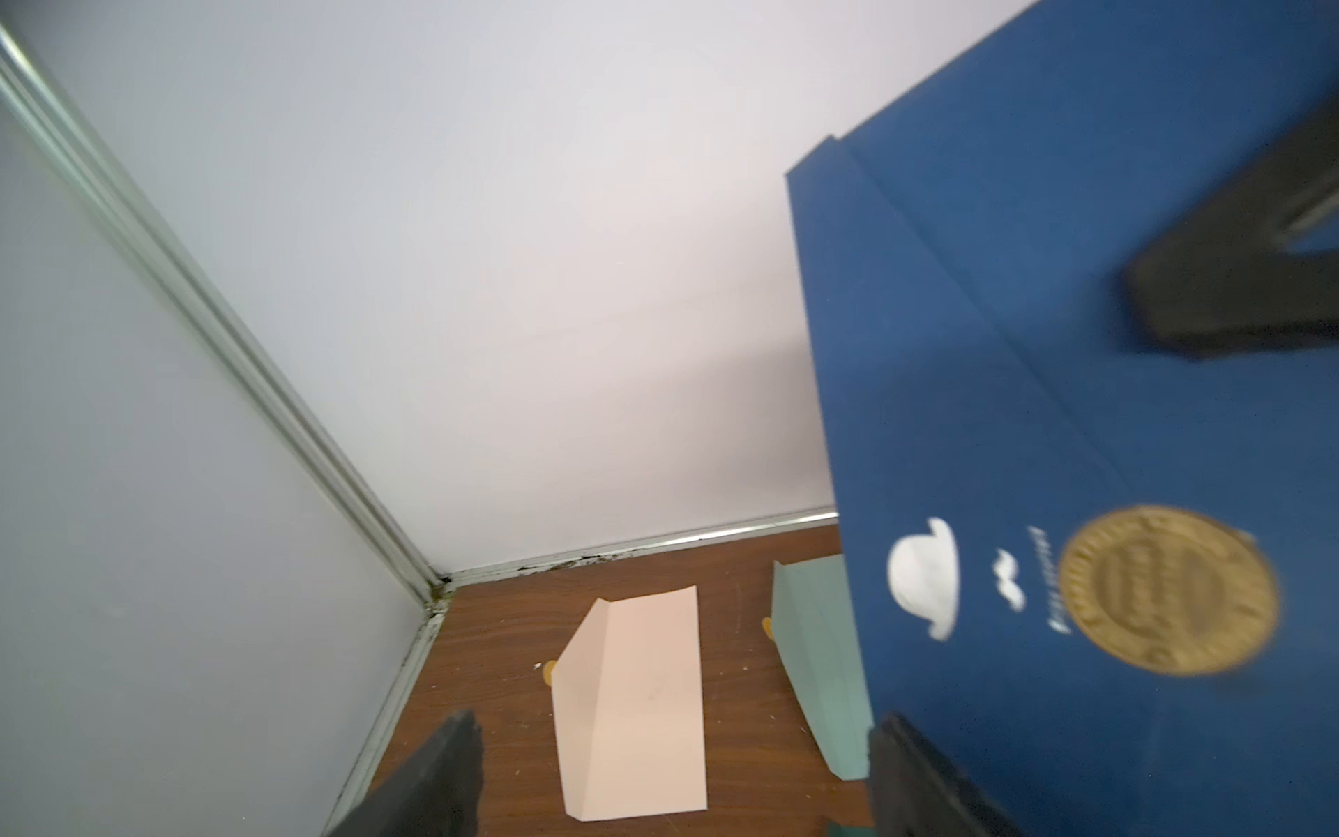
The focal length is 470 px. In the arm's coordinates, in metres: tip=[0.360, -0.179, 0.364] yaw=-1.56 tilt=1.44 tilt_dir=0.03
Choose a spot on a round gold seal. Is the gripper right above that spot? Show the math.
Round gold seal: at (1166, 591)
Where the gripper would land: below the image
Gap right in the image ≈ 0.084 m
Gap up in the image ≈ -0.001 m
Image right, in the arm's axes = (cos(yaw), sin(yaw)) = (cos(-1.56), sin(-1.56)) = (0.011, -1.000)
Image up, in the arm's axes = (-sin(yaw), cos(yaw)) = (1.000, 0.011)
Move = gap right · image right + gap up · image up = 0.084 · (0.011, -1.000) + (-0.001) · (1.000, 0.011) = (0.000, -0.084) m
Goal = tip + move = (0.360, -0.179) + (0.000, -0.084) = (0.360, -0.263) m
Length of the move = √(0.000² + (-0.084)²) = 0.084 m
Lined up (within 0.02 m)? 0.084 ≥ 0.02, so no
